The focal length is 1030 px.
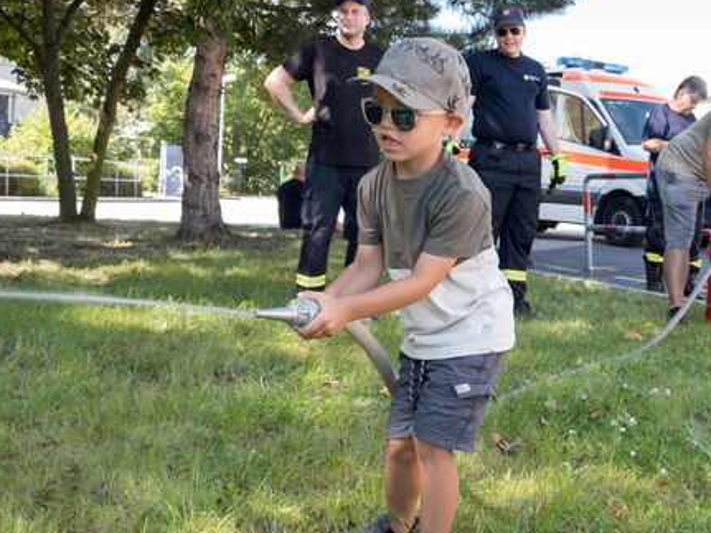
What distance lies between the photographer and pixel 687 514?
125 inches

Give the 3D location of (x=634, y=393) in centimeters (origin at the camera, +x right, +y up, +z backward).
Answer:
(123, -56, -455)

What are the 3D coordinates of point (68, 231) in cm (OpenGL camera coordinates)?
(-398, 48, -1436)

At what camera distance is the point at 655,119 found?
363 inches

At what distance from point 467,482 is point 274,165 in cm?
4830

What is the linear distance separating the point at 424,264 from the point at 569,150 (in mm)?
13611

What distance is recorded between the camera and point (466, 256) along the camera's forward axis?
103 inches

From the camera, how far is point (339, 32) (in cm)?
630

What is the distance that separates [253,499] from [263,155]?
49.1 metres

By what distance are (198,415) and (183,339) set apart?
1.46 m

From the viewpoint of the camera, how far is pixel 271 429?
3969 millimetres

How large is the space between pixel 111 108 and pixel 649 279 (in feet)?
35.0

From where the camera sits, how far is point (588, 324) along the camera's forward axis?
6684 mm

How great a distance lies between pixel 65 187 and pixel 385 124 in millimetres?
14441

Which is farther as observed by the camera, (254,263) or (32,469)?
(254,263)

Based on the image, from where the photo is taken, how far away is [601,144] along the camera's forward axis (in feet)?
50.5

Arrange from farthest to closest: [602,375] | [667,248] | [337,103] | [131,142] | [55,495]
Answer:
[131,142]
[667,248]
[337,103]
[602,375]
[55,495]

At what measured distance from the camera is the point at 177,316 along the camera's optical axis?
6.04 meters

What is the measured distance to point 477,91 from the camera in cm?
673

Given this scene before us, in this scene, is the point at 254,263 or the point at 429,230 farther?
the point at 254,263

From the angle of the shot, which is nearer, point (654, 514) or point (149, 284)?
point (654, 514)

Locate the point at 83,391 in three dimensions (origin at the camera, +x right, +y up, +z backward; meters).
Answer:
(-1.13, -0.52, -4.31)

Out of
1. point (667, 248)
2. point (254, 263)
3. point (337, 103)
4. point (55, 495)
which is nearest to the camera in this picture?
point (55, 495)
